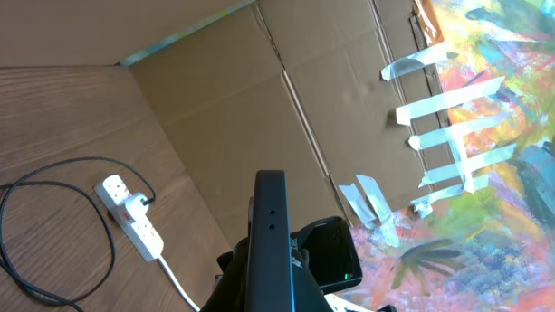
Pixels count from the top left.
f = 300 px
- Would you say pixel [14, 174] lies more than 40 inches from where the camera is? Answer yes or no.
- No
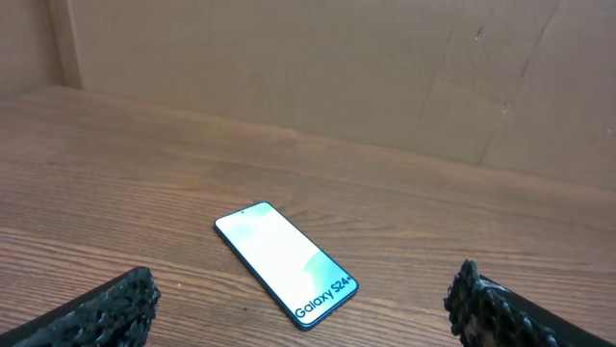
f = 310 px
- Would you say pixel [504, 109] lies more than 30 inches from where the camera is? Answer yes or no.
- No
